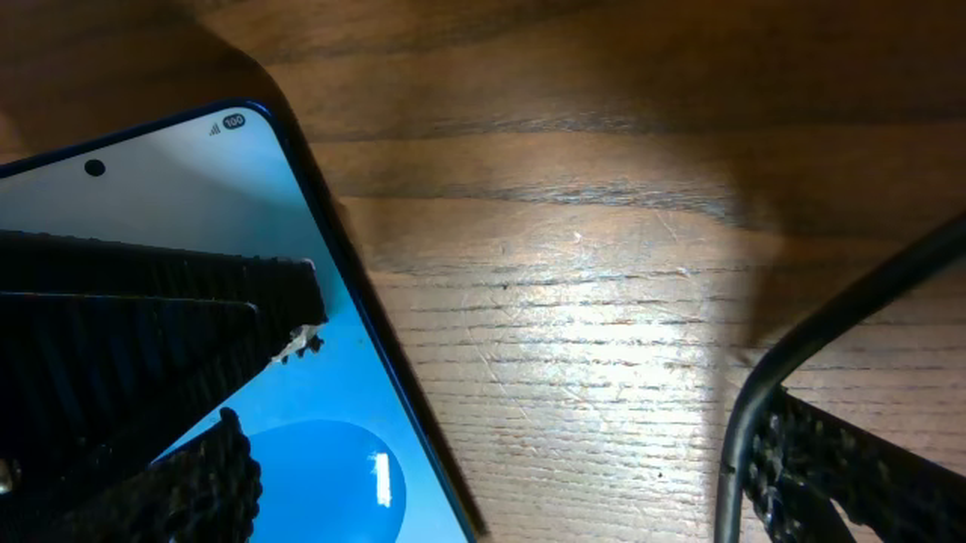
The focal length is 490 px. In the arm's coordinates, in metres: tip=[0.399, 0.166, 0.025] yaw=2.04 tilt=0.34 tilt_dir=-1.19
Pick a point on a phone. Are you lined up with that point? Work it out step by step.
Phone: pixel (203, 181)
Where the gripper would land: (522, 358)
Error right in the picture ≈ -0.077 m
Error up in the picture ≈ 0.042 m
Picture right, in the arm's axes = (cos(yaw), sin(yaw)) = (cos(2.04), sin(2.04)) = (-0.452, 0.892)
Picture up, in the arm's axes = (-sin(yaw), cos(yaw)) = (-0.892, -0.452)
Move = error right * picture right + error up * picture up = -0.077 * (-0.452, 0.892) + 0.042 * (-0.892, -0.452) = (-0.003, -0.088) m
Goal = tip + move = (0.399, 0.166) + (-0.003, -0.088) = (0.396, 0.078) m
Distance to move = sqrt((-0.003)^2 + (-0.088)^2) = 0.088 m
Lined up (within 0.02 m)? 0.088 >= 0.02, so no
